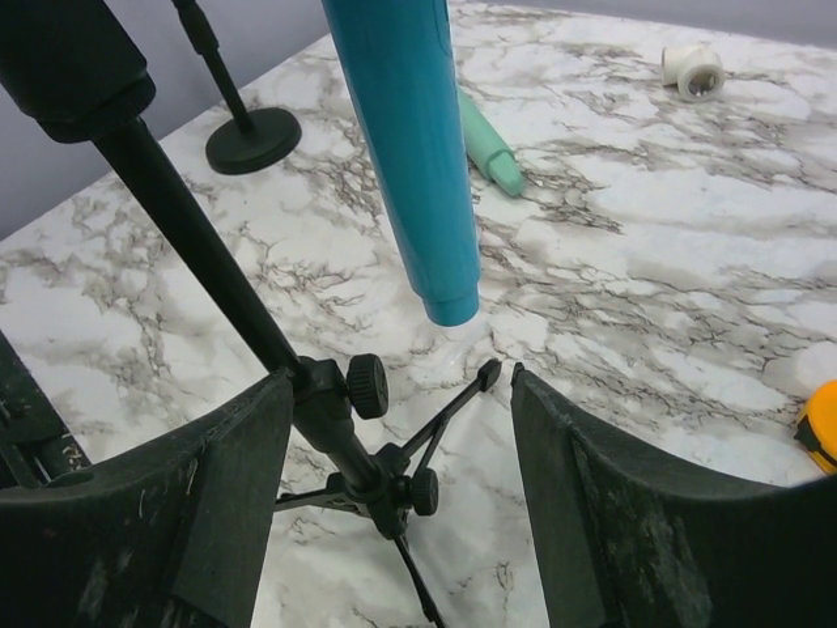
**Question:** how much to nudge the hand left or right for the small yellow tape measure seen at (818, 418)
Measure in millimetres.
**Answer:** 212 millimetres right

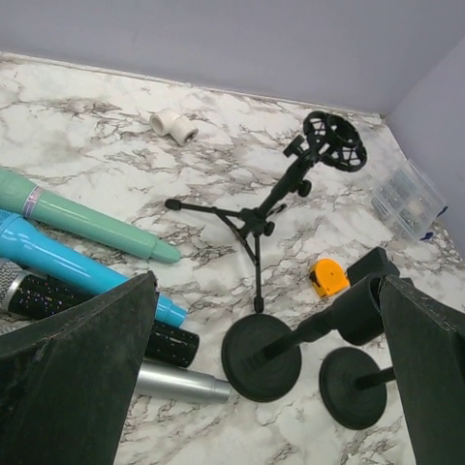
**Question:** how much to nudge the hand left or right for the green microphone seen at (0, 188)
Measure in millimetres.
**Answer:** 286 millimetres left

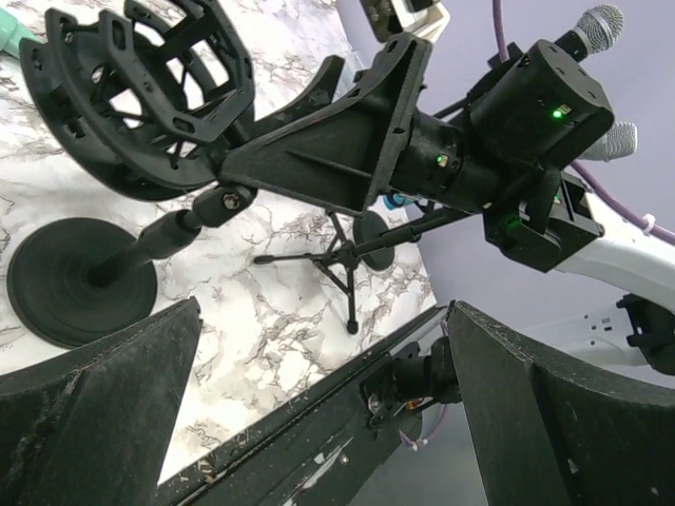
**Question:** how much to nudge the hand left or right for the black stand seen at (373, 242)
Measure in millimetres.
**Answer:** 49 millimetres right

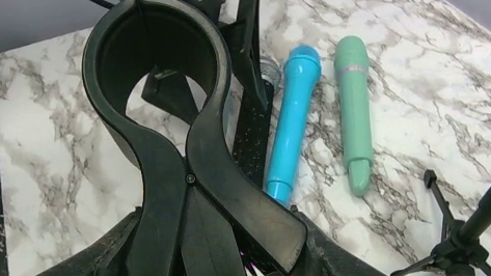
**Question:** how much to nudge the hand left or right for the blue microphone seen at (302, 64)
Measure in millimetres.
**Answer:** 93 millimetres right

